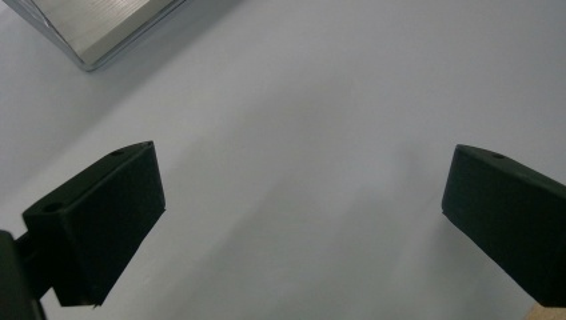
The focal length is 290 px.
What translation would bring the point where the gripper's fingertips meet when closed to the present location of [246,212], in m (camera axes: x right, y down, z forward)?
(-0.026, 0.022, 0.019)

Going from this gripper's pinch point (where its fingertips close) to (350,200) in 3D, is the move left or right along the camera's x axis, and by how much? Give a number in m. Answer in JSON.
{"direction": "right", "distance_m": 0.019}

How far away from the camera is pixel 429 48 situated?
15.0 centimetres

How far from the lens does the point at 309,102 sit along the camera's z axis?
150 mm

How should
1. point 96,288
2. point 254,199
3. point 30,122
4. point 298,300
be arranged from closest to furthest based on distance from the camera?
point 96,288 → point 298,300 → point 254,199 → point 30,122

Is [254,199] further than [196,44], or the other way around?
[196,44]

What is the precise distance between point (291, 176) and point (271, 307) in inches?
2.16

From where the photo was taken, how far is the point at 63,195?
6.3 centimetres

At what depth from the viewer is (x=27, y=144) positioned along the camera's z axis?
0.176 m

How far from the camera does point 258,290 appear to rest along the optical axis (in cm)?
11.6

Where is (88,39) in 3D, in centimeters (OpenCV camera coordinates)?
(-12.5, -7.8, 18.4)

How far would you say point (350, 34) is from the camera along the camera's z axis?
0.164m

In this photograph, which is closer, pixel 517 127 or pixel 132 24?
pixel 517 127

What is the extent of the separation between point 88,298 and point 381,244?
0.316 feet

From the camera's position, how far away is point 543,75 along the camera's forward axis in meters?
0.132

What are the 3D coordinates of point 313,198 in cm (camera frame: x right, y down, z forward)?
(1.3, 1.7, 12.8)

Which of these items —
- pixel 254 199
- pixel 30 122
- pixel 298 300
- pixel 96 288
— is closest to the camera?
pixel 96 288

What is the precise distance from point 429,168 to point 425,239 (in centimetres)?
3.0

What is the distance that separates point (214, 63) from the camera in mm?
175

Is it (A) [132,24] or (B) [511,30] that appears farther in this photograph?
(A) [132,24]

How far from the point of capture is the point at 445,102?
5.33 inches

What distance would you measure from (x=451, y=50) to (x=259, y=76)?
0.101 metres

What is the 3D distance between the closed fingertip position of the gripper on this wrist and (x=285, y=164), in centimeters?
2.7

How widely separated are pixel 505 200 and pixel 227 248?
10.0 centimetres

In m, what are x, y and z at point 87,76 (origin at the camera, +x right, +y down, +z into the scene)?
(-0.131, -0.056, 0.192)

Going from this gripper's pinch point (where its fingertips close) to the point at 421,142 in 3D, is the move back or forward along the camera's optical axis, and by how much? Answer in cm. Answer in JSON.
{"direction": "forward", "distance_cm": 1.8}
